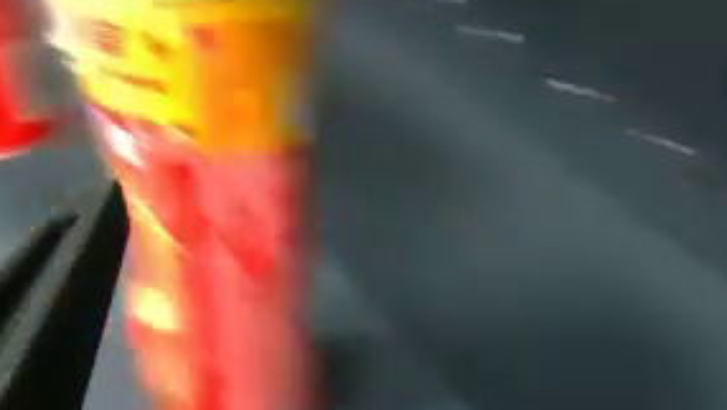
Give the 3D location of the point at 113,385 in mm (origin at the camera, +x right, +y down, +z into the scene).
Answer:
(-106, 77, 353)

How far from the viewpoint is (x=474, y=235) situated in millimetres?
432

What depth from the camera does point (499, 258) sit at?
42.0 centimetres

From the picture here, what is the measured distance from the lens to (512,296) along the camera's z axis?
15.89 inches

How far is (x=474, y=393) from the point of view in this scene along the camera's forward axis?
0.362 meters

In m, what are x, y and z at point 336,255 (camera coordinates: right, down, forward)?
(-0.013, 0.026, 0.424)

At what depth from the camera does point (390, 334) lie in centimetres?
38.6

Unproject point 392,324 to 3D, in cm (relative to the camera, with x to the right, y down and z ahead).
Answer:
(1.4, 5.7, 39.0)

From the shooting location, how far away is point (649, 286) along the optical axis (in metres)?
0.397

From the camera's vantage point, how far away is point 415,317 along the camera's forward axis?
1.295 ft

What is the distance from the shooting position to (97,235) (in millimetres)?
109

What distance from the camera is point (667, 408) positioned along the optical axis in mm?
355
